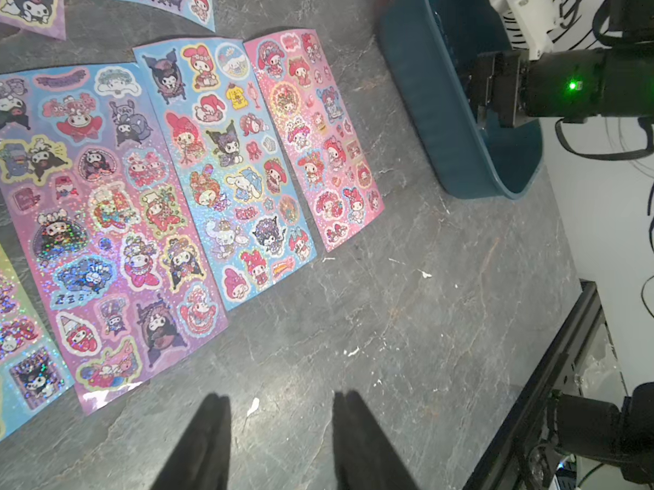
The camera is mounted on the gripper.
Of the two sideways gaps around the dark teal storage box seen at [486, 162], is the gap to the left border the smaller one? -> no
Were the photo reflected across its horizontal midline, where would the dark teal storage box seen at [486, 162] end up, left or right? -> right
